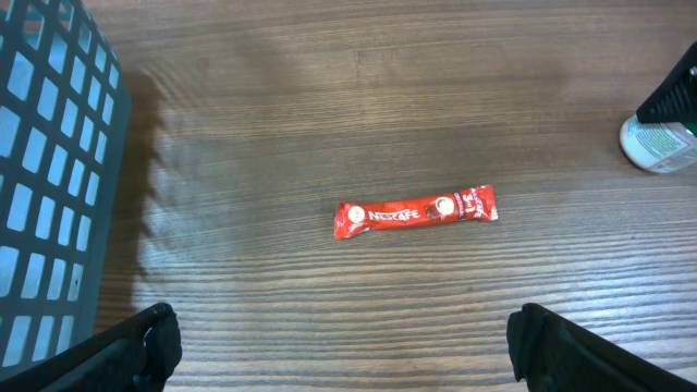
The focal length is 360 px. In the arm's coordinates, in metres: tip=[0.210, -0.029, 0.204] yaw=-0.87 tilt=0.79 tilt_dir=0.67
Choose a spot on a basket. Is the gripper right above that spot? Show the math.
Basket: pixel (63, 94)
Where the gripper would land: (338, 320)
Error right in the image ≈ -0.193 m
Error up in the image ≈ 0.145 m
Image right, in the arm's axes = (cos(yaw), sin(yaw)) = (cos(-0.87), sin(-0.87)) = (0.645, -0.764)
Image up, in the arm's axes = (-sin(yaw), cos(yaw)) = (0.764, 0.645)
Move = error right · image right + error up · image up = -0.193 · (0.645, -0.764) + 0.145 · (0.764, 0.645) = (-0.014, 0.241) m
New position = tip + move = (0.210, -0.029) + (-0.014, 0.241) = (0.196, 0.212) m
Distance to move = √((-0.014)² + 0.241²) = 0.241 m
Lined up (within 0.02 m)? 0.241 ≥ 0.02, so no
